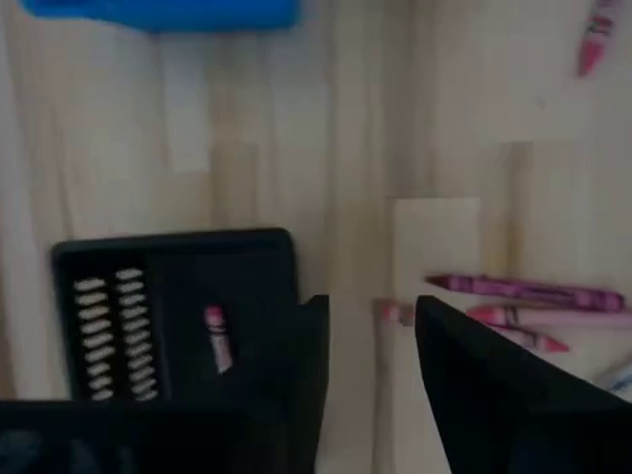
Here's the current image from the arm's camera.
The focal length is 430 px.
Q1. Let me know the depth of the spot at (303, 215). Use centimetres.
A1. 22.2 centimetres

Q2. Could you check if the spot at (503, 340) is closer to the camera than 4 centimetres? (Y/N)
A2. N

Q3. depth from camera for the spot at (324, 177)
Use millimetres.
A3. 218 millimetres

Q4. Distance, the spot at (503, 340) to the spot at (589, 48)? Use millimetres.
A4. 171 millimetres

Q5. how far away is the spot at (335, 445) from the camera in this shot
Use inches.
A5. 9.2 inches

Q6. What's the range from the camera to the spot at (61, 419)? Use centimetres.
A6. 3.5 centimetres

